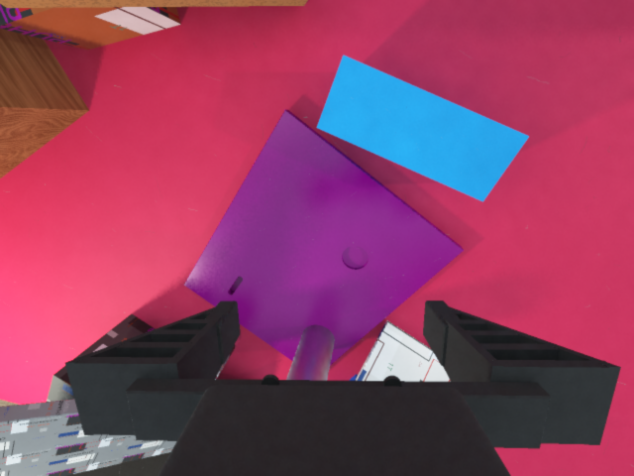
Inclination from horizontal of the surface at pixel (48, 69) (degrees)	90 deg
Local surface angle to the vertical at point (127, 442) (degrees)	52 deg
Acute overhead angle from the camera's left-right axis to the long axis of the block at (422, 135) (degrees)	22 deg
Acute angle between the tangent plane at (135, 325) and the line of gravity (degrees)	0 deg
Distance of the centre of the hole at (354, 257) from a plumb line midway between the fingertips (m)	0.018 metres
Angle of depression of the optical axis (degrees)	65 deg
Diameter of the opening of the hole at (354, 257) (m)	0.022 metres
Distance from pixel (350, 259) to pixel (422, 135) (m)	0.120 metres
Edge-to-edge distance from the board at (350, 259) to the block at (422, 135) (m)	0.010 metres
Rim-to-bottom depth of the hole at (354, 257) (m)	0.003 metres
